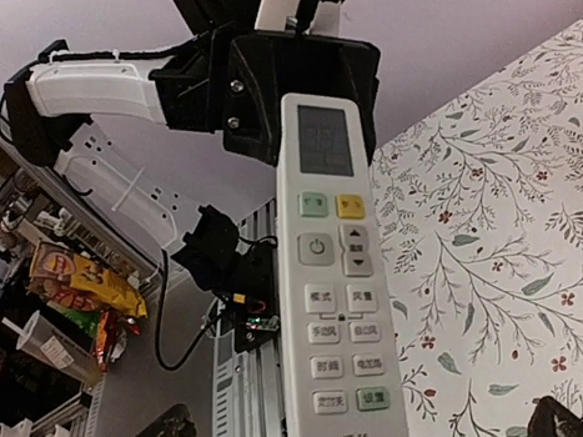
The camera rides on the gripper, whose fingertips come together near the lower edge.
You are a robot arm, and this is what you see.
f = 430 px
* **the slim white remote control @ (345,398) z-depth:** 0.12 meters
